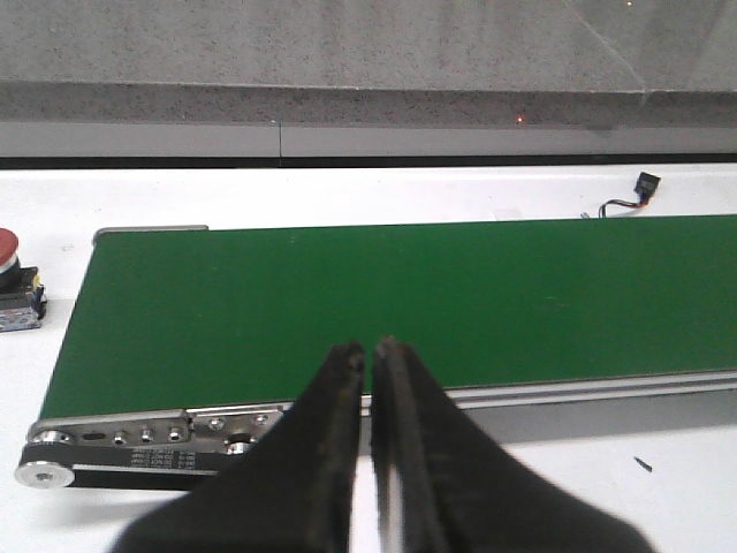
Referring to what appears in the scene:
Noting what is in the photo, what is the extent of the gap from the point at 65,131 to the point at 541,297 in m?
0.46

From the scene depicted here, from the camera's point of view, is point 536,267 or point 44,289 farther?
point 44,289

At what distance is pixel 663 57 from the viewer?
651 mm

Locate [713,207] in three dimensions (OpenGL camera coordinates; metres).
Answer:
(0.361, 0.045, -0.599)

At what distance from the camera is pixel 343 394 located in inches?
3.62

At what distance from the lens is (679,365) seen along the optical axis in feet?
1.17

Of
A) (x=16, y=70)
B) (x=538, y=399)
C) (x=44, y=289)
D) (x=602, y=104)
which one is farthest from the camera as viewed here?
(x=602, y=104)

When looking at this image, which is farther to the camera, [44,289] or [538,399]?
[44,289]

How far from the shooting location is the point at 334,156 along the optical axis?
604 millimetres

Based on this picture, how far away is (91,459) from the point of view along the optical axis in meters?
0.29

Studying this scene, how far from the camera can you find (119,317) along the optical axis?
352 mm

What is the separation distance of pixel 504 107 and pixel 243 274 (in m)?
0.33

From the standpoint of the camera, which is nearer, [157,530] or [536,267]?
[157,530]

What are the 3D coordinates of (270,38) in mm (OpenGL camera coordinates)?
(-106, 226, -604)

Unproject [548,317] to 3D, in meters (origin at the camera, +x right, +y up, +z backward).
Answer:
(0.119, -0.044, -0.377)

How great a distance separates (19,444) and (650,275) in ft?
1.45

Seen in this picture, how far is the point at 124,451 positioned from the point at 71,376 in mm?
57

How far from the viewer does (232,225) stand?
524mm

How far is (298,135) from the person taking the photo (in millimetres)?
580

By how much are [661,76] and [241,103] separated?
442mm

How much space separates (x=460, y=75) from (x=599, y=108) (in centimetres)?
15.0

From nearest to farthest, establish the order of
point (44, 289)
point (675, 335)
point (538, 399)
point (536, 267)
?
point (538, 399), point (675, 335), point (536, 267), point (44, 289)

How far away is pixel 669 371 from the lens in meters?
0.35
